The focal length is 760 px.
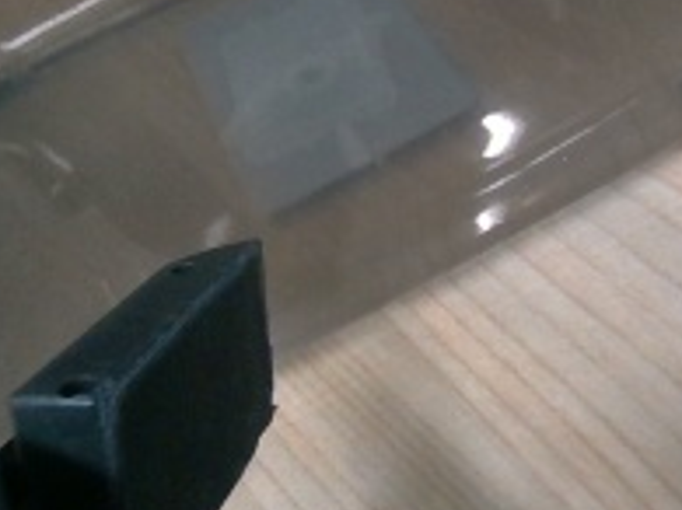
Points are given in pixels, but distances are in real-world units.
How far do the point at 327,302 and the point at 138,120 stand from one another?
7.4 cm

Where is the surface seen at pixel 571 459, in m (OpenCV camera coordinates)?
(0.035, 0.031, 0.112)

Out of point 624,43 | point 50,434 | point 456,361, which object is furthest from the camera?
point 624,43

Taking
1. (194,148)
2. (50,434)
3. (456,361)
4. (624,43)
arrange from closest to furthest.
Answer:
(50,434), (456,361), (624,43), (194,148)

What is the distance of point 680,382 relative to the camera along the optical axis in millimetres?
111

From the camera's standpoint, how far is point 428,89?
6.33 inches

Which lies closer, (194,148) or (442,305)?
(442,305)

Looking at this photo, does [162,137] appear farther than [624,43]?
Yes

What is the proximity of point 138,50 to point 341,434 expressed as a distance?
118mm

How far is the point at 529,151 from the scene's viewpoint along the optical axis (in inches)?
5.70

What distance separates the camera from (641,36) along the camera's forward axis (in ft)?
0.49

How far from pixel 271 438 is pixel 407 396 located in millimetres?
24

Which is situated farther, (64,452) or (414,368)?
(414,368)

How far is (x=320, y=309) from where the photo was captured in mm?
142

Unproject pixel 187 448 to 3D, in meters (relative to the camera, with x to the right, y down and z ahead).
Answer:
(-0.014, 0.018, 0.075)

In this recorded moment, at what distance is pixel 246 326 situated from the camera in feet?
0.28

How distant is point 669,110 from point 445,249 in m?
0.05

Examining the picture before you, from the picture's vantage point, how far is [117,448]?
65 mm

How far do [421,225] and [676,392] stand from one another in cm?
5.6

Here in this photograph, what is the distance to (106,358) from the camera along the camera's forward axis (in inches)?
2.74

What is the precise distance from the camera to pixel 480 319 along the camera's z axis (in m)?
0.13

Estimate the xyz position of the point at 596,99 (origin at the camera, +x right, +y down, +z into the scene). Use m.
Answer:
(0.051, -0.031, 0.146)

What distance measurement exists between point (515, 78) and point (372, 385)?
71mm
